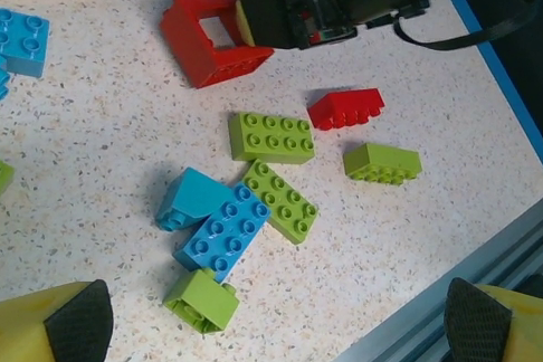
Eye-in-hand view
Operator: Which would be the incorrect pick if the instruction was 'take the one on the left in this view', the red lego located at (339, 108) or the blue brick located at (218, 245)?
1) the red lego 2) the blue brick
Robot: 1) the red lego
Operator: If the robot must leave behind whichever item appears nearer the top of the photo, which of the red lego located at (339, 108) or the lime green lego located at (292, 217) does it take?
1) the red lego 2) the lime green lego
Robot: 2) the lime green lego
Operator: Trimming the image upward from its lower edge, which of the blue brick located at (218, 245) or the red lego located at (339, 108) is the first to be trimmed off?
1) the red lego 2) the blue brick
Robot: 2) the blue brick
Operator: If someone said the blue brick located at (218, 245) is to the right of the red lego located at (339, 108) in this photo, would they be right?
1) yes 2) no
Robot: 2) no
